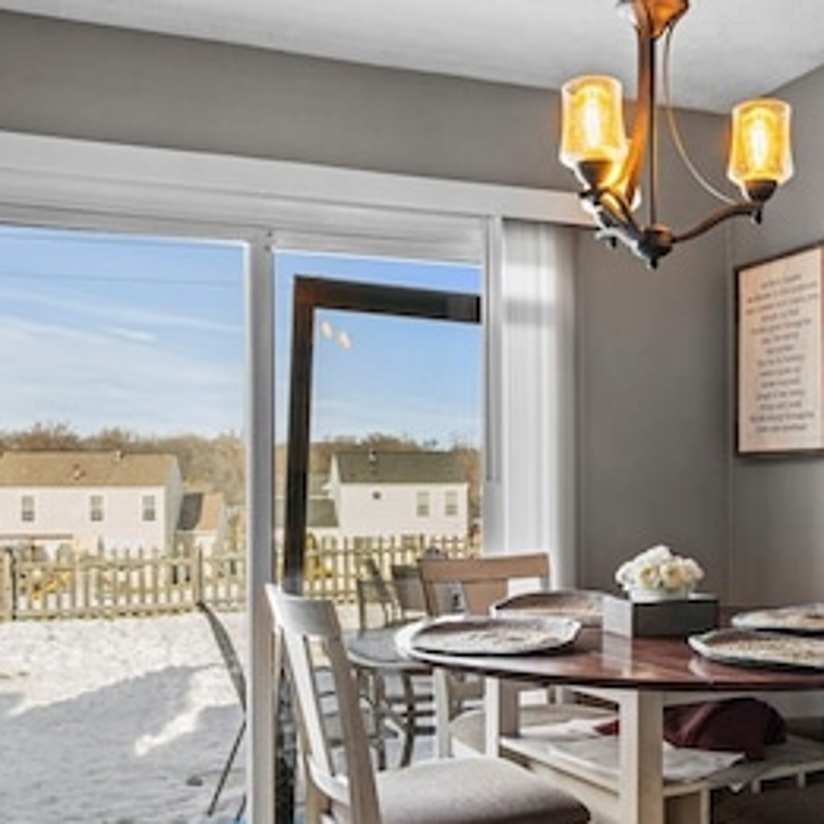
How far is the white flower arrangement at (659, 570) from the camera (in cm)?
253.1
